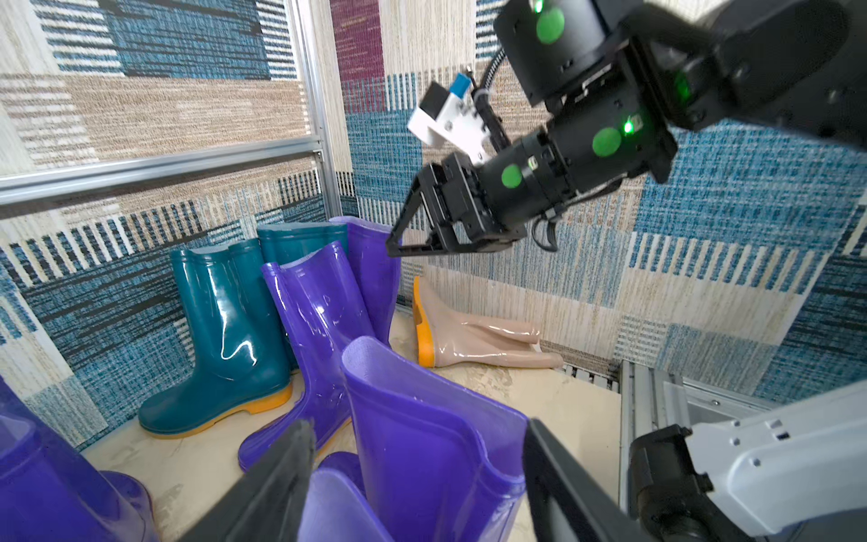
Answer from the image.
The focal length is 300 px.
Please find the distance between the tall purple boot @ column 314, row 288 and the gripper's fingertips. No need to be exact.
43 cm
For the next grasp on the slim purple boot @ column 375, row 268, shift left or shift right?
Left
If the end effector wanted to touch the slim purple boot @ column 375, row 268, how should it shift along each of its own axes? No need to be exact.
Left by 7 cm, down by 15 cm and forward by 39 cm
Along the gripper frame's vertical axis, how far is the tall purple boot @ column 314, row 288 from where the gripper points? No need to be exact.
Down by 17 cm
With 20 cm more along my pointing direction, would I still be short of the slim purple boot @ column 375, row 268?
Yes
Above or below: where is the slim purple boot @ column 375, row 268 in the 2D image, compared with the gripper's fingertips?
Above
